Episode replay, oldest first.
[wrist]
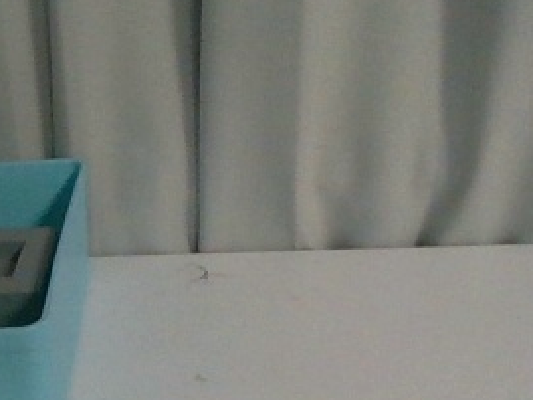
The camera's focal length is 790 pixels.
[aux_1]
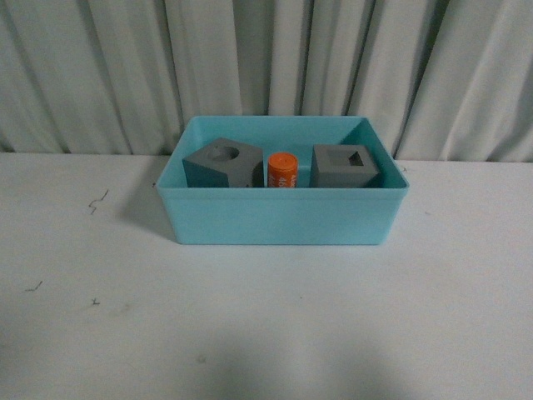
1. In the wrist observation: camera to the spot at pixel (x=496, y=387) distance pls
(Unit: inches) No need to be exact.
~21 inches.
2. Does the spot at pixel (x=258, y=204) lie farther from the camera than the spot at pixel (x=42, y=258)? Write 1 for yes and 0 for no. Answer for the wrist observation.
1
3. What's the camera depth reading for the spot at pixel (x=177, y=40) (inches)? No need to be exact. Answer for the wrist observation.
~24 inches.
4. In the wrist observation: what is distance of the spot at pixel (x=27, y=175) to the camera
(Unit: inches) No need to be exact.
~24 inches.
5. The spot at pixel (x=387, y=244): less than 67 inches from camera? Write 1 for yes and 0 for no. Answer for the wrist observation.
1
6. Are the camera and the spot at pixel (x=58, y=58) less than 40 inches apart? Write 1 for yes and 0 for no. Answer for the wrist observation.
1
